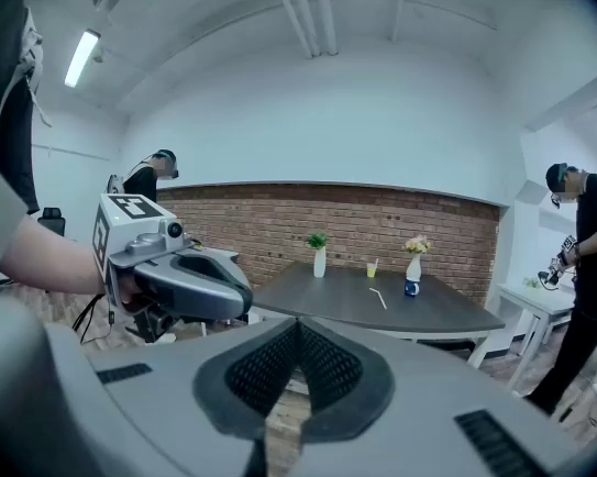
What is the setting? It is an indoor room with white upper walls, a brick lower wall and a dark-topped table.
From this vantage point, how far off is the straw seen at (380, 298)? 0.771 metres
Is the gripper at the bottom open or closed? The gripper's jaws are open at the near end, with their far tips together.
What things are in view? There are two white vases with plants, a yellow cup, a blue and white container, a white straw-like stick, tables, hand-held grippers and people.
